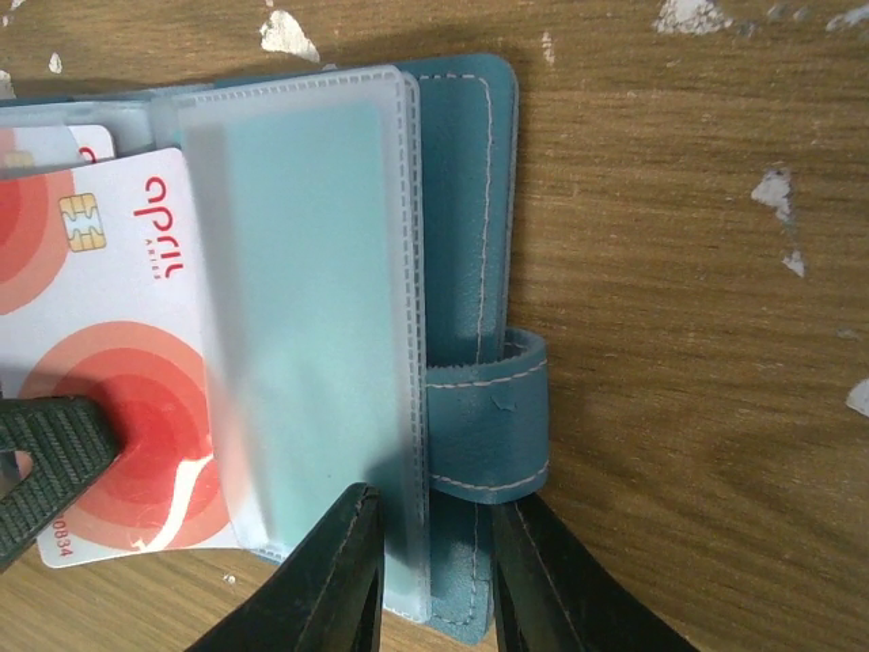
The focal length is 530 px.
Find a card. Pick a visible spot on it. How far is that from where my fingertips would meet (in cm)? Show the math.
Where the fingertips would meet: at (439, 510), depth ≈ 9.6 cm
Card: at (103, 291), depth ≈ 11.0 cm
Ahead = object depth − fingertip depth = 11.0 − 9.6 = 1.4 cm
Right of the fingertips ≈ -7.0 cm
Down from the fingertips ≈ -4.1 cm
Straight-line distance = √(ahead² + right² + down²) = √(1.4² + (-7.0)² + (-4.1)²) = 8.2 cm
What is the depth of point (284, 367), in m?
0.097
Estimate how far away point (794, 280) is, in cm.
7.0
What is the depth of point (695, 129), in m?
0.071
